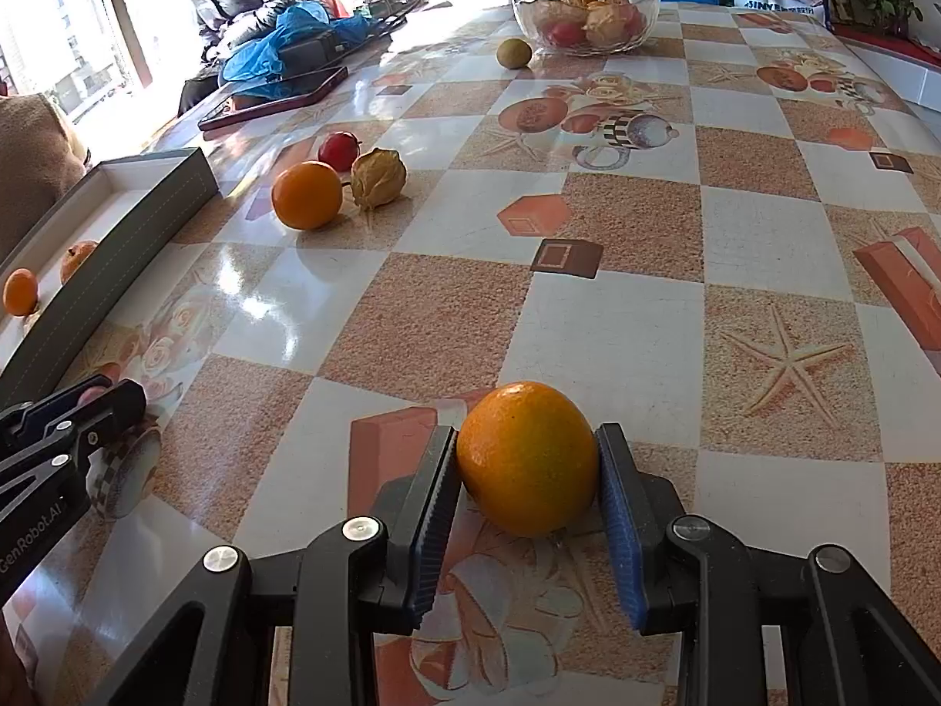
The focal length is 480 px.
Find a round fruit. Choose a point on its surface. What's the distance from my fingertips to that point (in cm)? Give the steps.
Where the fingertips would meet: at (529, 453), depth: about 12.9 cm
Round fruit: at (529, 458), depth: about 10.2 cm
Forward = object depth - fingertip depth = 10.2 - 12.9 = -2.7 cm
Right of the fingertips: about 0.0 cm
Down from the fingertips: about -0.7 cm
Straight-line distance = sqrt(forward^2 + right^2 + down^2) = sqrt((-2.7)^2 + 0.0^2 + (-0.7)^2) = 2.8 cm
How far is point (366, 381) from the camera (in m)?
0.154
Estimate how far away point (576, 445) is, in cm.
10.6
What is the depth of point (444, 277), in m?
0.182
